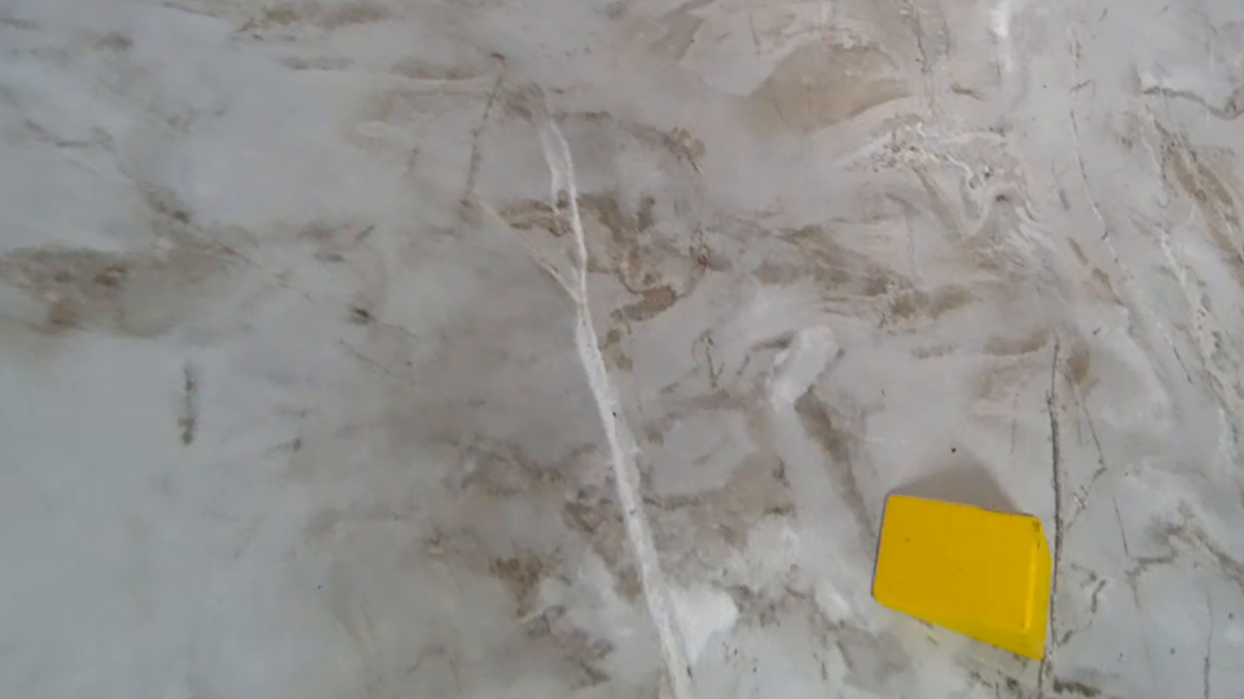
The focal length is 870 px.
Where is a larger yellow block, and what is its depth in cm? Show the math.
Location: (961, 557)
Opposite edges: (876, 560), (1048, 590)
Apparent size = √((1048 - 876)² + (590 - 560)²) = 175 px
Physical size ≈ 4.5 cm
Depth = focal length · physical size / apparent size = 870 · 4.5 / 175 = 22.4 cm
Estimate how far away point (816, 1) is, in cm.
30.3
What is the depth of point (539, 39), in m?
0.26
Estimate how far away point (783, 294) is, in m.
0.26
